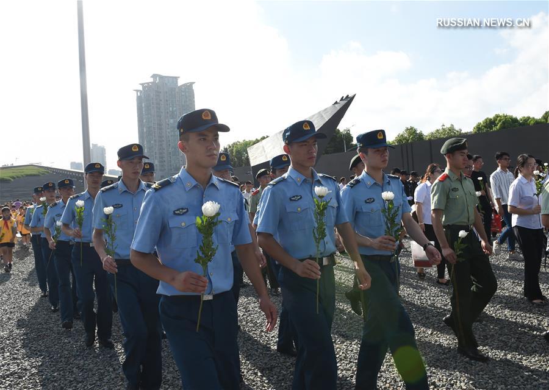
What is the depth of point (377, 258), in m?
3.984
